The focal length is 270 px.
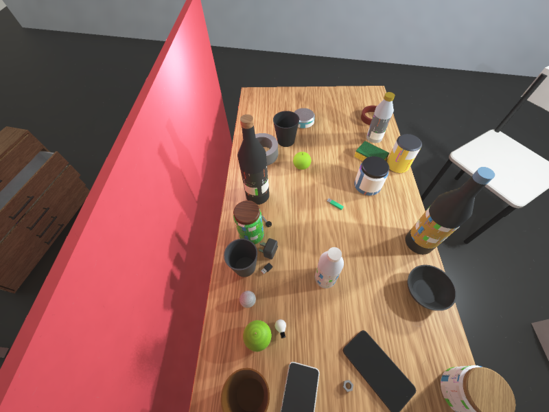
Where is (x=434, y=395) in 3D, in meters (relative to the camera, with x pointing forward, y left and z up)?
(0.565, -0.339, -0.399)

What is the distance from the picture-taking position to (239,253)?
0.726 metres

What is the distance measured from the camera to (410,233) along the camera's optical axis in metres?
0.729

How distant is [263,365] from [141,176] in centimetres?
49.5

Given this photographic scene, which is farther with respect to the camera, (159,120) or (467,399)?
(159,120)

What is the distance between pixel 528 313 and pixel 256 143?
1838 millimetres

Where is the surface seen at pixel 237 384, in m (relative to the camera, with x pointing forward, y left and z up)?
(0.569, 0.078, -0.378)

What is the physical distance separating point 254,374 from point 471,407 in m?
0.405

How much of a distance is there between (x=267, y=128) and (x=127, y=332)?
79.5 cm

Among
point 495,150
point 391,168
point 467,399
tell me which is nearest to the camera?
point 467,399

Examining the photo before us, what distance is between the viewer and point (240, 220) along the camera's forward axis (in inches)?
26.12

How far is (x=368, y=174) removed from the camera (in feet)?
2.542

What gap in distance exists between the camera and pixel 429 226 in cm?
64.3

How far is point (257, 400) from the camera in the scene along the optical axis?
56.7 cm

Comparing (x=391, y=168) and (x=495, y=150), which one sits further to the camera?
(x=495, y=150)

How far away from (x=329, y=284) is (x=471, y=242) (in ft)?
5.117

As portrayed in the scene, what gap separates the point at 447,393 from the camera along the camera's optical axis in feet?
1.780

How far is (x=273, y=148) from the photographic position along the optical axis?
0.910m

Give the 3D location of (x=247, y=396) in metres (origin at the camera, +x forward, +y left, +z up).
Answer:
(0.571, 0.058, -0.406)

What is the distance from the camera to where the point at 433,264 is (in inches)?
28.38

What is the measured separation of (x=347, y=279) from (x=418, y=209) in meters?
0.329

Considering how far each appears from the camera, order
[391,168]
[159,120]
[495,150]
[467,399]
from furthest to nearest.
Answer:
1. [495,150]
2. [391,168]
3. [159,120]
4. [467,399]
